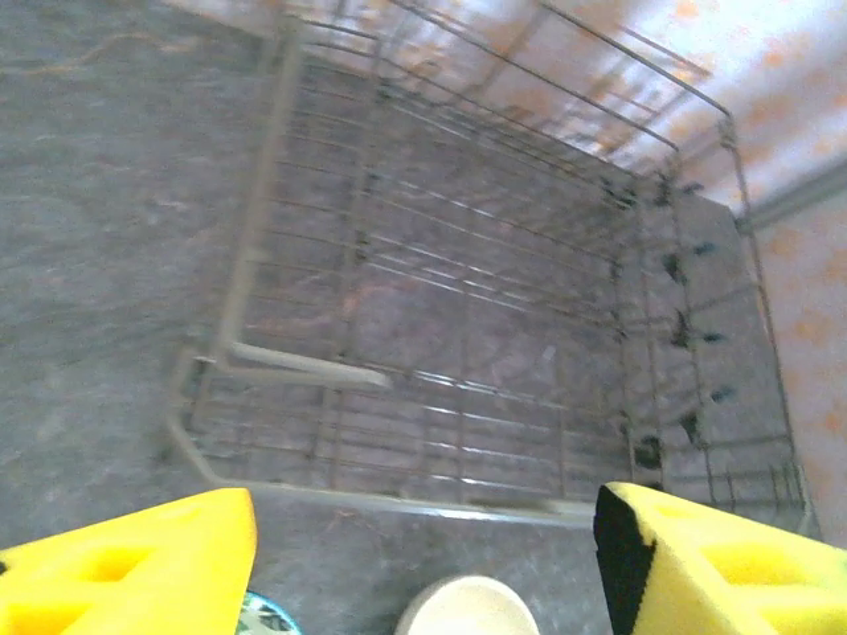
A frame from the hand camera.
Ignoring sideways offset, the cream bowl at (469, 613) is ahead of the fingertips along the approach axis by 18.6 cm.
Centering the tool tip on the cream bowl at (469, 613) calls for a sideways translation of 3.5 cm to the right.
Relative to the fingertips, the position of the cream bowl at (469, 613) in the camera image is lower.
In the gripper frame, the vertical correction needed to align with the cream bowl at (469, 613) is 29.9 cm down.
